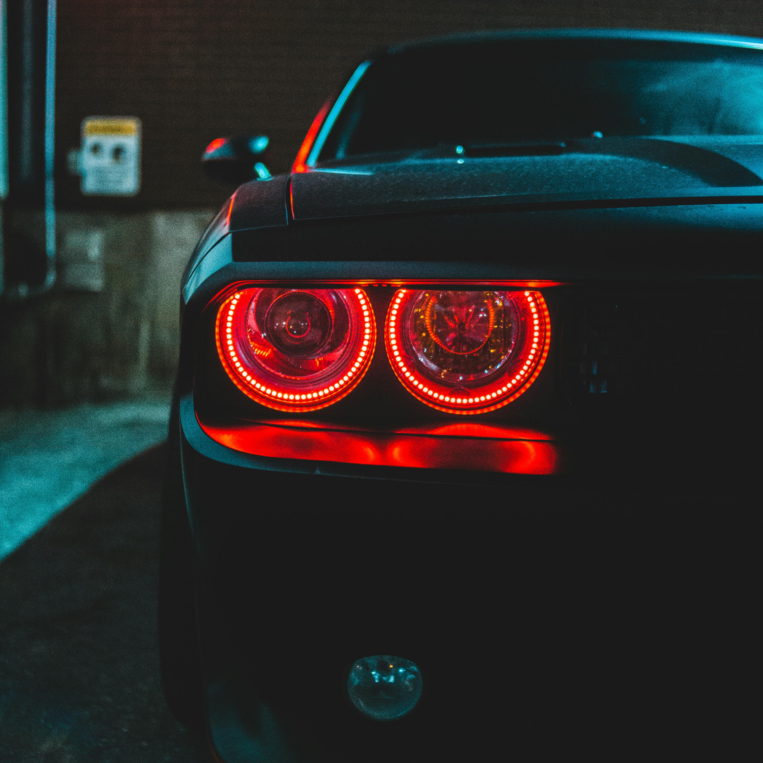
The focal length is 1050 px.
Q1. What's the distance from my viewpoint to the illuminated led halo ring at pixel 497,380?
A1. ~1088 millimetres

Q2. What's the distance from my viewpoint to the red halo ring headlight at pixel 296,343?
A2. ~1114 millimetres

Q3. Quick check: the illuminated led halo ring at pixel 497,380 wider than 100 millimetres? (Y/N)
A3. Y

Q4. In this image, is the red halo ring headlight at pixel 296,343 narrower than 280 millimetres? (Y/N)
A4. Y

